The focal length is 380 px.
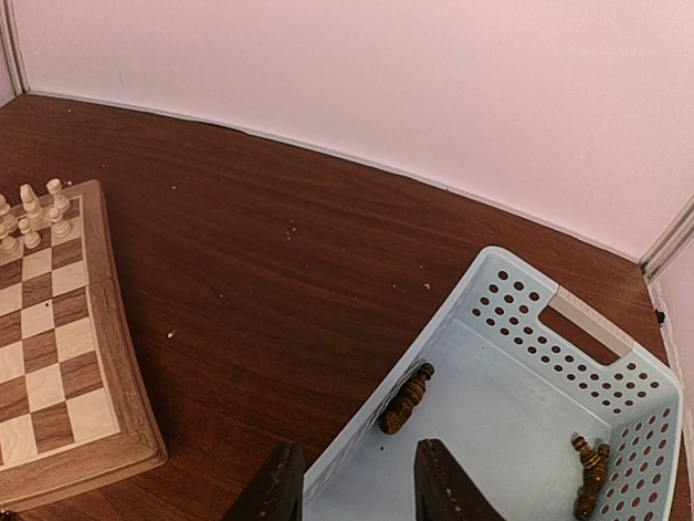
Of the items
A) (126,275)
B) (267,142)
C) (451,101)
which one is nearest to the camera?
(126,275)

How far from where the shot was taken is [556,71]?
339 mm

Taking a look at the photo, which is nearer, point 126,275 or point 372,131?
point 126,275

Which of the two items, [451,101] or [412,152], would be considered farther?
[412,152]

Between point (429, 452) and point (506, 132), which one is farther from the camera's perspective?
point (506, 132)

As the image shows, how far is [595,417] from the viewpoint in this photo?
264 mm

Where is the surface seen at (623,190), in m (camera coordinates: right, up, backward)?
(0.376, 0.094, -0.408)

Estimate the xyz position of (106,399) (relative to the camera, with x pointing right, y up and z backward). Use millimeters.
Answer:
(-154, -89, -196)

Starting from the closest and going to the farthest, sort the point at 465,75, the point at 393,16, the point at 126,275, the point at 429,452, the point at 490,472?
1. the point at 429,452
2. the point at 490,472
3. the point at 126,275
4. the point at 393,16
5. the point at 465,75

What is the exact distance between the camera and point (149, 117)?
456 mm

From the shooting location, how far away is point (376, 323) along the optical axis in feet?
0.996

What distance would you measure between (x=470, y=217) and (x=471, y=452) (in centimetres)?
26.9

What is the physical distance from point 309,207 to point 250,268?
99 mm

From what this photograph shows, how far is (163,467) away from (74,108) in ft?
1.801

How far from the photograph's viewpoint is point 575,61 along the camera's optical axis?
12.73 inches

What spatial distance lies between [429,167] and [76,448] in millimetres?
473

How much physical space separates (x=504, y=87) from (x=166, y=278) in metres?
0.403

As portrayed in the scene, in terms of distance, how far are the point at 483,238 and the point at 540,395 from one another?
18.7cm

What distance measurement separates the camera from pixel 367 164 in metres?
0.490

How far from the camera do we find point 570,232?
0.475 metres

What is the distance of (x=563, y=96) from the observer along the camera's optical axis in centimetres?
35.6

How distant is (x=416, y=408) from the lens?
0.255 metres

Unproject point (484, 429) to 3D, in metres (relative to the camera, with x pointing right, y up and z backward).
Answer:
(0.103, -0.127, -0.250)
